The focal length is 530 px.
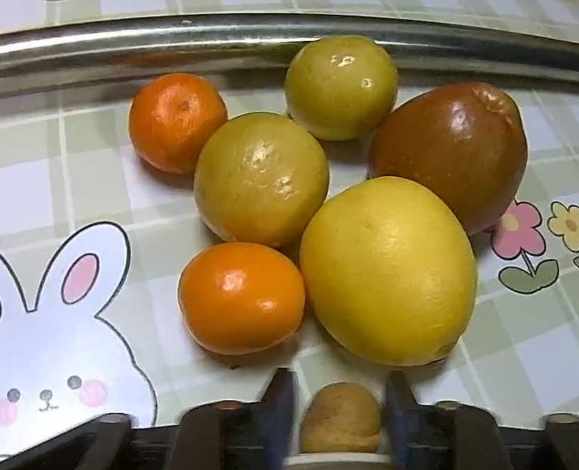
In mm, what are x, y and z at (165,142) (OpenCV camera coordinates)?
(-45, -33, 184)

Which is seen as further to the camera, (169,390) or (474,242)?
(474,242)

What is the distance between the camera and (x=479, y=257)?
0.214 meters

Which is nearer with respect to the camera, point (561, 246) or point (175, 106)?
point (175, 106)

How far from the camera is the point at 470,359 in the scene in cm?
18.9

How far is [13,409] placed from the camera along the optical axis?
0.145 metres

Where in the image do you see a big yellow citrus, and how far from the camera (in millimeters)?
(388, 271), 150 millimeters

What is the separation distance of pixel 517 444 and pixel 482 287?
0.125 metres

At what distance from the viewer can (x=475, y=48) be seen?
0.839 feet

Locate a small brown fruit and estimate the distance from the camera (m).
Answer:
[341,419], 0.139 m

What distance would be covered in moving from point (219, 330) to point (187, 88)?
89mm

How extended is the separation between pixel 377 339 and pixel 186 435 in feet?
0.266

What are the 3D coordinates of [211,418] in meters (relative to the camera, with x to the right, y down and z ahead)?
(-0.015, 0.035, 0.098)

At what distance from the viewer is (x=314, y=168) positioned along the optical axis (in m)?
0.171

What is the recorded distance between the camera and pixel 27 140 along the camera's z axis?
0.195m

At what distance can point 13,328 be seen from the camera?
0.158 metres

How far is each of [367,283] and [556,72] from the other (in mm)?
221

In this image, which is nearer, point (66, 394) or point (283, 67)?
point (66, 394)

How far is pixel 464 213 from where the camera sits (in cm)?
17.9

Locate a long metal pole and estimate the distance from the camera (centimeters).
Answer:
(204,45), 21.2 centimeters

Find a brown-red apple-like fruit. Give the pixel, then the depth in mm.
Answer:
(450,154), 174 mm
